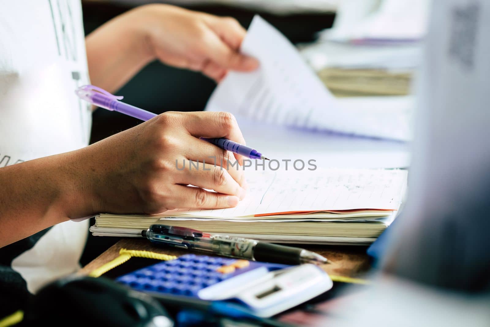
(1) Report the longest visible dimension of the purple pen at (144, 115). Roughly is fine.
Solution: 6 inches.
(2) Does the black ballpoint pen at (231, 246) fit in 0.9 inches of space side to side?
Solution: Yep.
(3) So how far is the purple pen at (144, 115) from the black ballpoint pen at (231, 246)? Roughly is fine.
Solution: 6 inches.
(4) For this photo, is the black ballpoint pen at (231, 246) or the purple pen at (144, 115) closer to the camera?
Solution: The black ballpoint pen.
